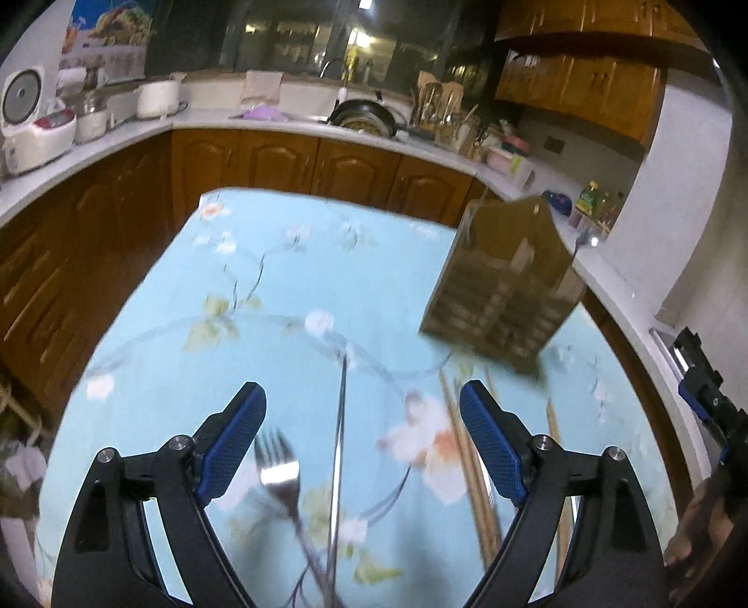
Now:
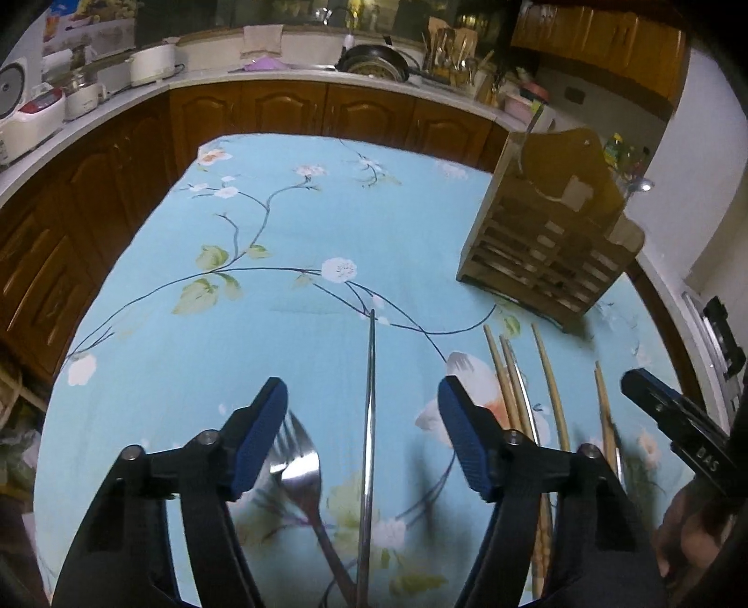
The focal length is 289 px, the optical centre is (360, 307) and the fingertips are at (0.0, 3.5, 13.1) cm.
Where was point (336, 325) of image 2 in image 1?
[315, 367]
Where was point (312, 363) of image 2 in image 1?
[295, 396]
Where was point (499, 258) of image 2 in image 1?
[455, 314]
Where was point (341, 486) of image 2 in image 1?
[315, 489]
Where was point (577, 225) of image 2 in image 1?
[521, 284]
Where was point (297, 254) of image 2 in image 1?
[285, 307]
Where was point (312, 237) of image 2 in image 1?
[299, 292]
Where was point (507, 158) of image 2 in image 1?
[461, 229]
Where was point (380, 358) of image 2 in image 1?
[349, 395]
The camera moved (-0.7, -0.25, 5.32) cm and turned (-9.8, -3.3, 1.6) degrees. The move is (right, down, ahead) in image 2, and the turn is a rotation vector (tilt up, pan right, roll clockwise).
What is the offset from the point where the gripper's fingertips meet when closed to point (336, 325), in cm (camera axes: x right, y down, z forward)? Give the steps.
Match in image 1: (315, 367)
Lens distortion: small
Corrected for the turn = (315, 367) rotated by (9.8, 3.3, -1.6) degrees = (334, 317)
Disparity in y = 317 − 325 = -8 px, too small to triangulate
Depth by eye ≈ 20.7 cm
Right of the camera = (x − centre x) × depth / focal length = (336 − 360) × 20.7 / 289 = -1.7 cm
Down from the camera = (y − centre y) × depth / focal length = (325 − 307) × 20.7 / 289 = 1.3 cm
Offset = (right, down, depth) − fingertips = (-1.7, 1.3, 20.7) − (0.0, 3.5, 13.1) = (-1.7, -2.2, 7.6) cm
If I closed now, would that point be between the fingertips? no
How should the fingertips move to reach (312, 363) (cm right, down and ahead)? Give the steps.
Match in image 1: (295, 396)
Lens distortion: too large to triangulate
Depth by eye ≈ 18.5 cm
Right of the camera = (x − centre x) × depth / focal length = (312 − 360) × 18.5 / 289 = -3.1 cm
Down from the camera = (y − centre y) × depth / focal length = (363 − 307) × 18.5 / 289 = 3.6 cm
Offset = (right, down, depth) − fingertips = (-3.1, 3.6, 18.5) − (0.0, 3.5, 13.1) = (-3.1, 0.1, 5.4) cm
If I closed now, would that point be between the fingertips? no
